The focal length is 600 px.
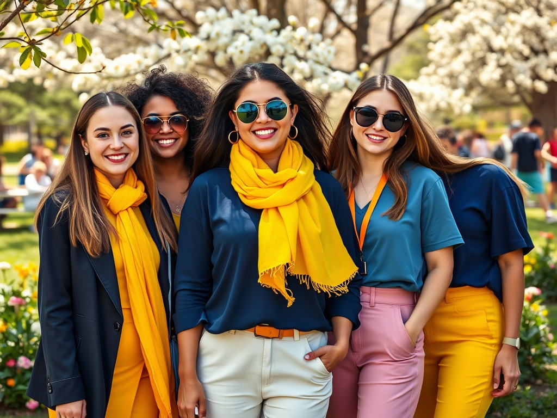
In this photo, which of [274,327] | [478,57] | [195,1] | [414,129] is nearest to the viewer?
[274,327]

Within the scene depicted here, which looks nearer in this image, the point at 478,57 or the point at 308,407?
the point at 308,407

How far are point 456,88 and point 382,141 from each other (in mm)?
18542

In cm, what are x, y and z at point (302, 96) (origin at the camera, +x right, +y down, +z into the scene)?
(13, -58, 310)

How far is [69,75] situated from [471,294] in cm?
786

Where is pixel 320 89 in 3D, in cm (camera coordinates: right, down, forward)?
(45, -128, 643)

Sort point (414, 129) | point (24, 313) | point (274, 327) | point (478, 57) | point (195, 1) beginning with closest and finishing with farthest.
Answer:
1. point (274, 327)
2. point (414, 129)
3. point (24, 313)
4. point (195, 1)
5. point (478, 57)

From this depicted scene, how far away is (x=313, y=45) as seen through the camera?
6.50 meters

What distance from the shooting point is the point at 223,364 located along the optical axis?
2695 millimetres

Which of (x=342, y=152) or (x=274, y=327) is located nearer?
(x=274, y=327)

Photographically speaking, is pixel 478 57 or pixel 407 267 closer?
pixel 407 267

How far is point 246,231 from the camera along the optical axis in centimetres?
269

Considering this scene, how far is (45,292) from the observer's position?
269cm

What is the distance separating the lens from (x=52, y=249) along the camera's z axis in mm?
2695

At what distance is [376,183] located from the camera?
3230mm

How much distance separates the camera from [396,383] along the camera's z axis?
9.65ft

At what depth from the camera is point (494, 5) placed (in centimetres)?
1653

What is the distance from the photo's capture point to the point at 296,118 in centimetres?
317

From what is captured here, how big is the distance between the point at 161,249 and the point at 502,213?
180 cm

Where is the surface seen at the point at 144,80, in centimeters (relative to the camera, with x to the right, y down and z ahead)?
(-82, -78, 365)

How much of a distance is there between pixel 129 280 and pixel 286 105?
3.66ft

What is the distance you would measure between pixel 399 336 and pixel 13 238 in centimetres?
1071

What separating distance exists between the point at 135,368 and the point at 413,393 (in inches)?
54.1
